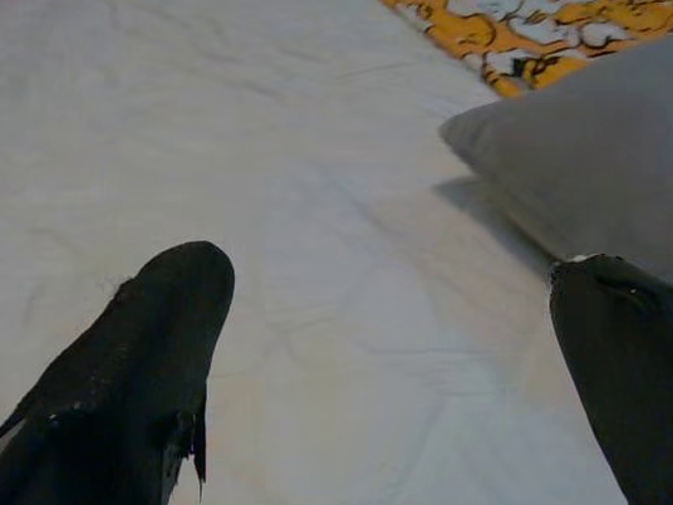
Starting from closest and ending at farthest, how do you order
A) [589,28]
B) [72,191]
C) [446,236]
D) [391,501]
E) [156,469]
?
[156,469] < [391,501] < [446,236] < [72,191] < [589,28]

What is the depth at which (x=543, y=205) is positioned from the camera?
1.110 ft

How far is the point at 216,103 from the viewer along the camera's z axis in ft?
1.962

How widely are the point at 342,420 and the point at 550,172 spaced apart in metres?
0.205

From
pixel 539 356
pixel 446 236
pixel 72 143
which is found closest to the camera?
pixel 539 356

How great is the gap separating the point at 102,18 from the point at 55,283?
23.99 inches

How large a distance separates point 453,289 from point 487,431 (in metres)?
0.109

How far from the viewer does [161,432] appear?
7.1cm

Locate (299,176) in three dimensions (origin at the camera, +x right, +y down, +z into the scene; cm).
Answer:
(-3.5, -7.2, 48.6)

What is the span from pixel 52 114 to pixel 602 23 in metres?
0.748

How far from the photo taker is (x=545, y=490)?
27.4 cm

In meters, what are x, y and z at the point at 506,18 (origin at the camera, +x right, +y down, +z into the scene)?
(0.258, -0.356, 0.756)

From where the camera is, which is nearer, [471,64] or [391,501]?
[391,501]

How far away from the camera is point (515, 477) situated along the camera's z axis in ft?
0.910

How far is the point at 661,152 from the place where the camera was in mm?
293

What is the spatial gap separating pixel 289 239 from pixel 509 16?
1.866 ft

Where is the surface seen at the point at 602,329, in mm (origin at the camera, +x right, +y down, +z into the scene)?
(43, 13, 82)

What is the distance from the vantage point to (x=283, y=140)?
1.759 feet

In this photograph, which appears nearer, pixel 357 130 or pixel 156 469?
pixel 156 469

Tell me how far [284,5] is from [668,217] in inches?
29.26

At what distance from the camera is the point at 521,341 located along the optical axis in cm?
33.8

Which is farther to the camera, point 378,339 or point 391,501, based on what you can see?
point 378,339

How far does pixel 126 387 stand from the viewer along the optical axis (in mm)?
62
